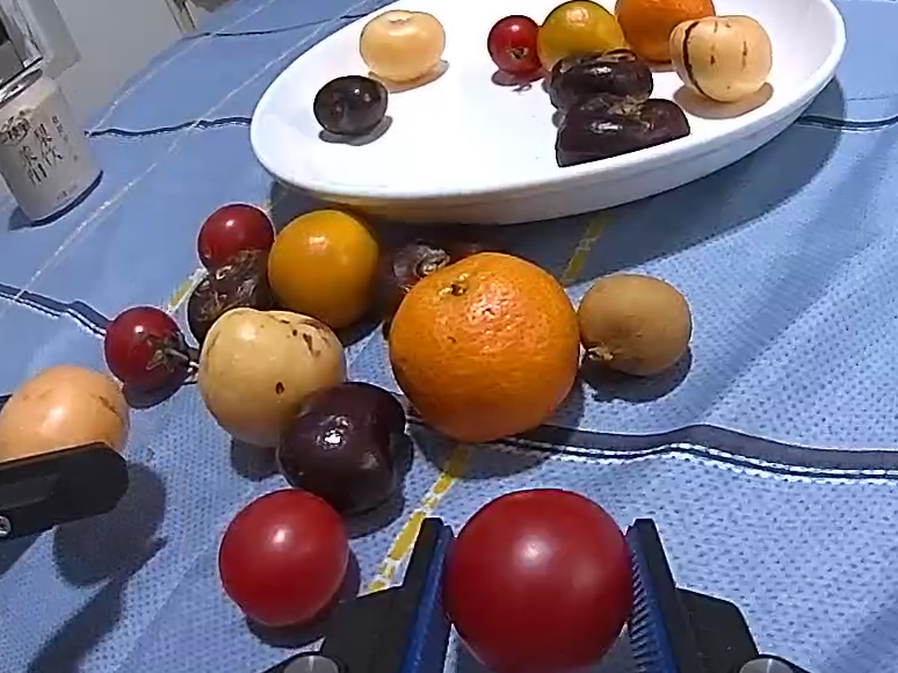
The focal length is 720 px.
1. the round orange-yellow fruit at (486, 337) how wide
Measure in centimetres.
Somewhere near 4.5 centimetres.
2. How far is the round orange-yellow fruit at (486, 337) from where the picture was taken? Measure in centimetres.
It's roughly 15.9 centimetres from the lens.
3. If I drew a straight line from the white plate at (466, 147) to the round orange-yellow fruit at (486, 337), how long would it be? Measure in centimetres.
Straight line: 14.5 centimetres.
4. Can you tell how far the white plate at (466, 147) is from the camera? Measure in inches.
Somewhere near 11.0 inches.
